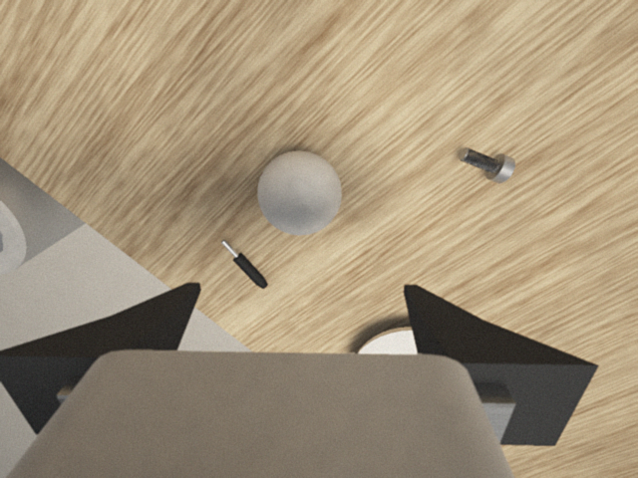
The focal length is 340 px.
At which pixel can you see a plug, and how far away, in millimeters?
(246, 267), 281 millimeters

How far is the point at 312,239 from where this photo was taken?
277 millimetres

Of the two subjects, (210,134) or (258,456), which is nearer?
(258,456)

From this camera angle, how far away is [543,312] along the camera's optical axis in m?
0.302

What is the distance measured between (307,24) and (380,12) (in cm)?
4.4

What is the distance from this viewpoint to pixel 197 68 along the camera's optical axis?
220mm

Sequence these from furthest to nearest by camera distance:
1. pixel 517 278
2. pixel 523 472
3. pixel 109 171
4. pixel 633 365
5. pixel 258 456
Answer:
1. pixel 523 472
2. pixel 633 365
3. pixel 517 278
4. pixel 109 171
5. pixel 258 456

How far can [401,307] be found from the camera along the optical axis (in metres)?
0.306

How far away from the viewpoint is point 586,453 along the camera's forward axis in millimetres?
396

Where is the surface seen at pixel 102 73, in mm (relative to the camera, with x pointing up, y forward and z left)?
(111, 224, 145)

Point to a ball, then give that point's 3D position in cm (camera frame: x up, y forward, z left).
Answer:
[299, 192], at (2.8, 20.0, 1.2)

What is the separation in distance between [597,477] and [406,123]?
0.509 metres

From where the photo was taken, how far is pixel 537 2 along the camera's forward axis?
197mm

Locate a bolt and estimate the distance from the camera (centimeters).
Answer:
[491,165], 22.9 centimeters

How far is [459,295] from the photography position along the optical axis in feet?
0.975

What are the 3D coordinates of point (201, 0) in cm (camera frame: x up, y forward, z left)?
(14.4, 20.3, 7.1)

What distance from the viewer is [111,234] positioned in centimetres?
28.2

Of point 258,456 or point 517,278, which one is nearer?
point 258,456

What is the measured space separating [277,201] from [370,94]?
0.097 metres

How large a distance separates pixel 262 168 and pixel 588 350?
0.347 metres
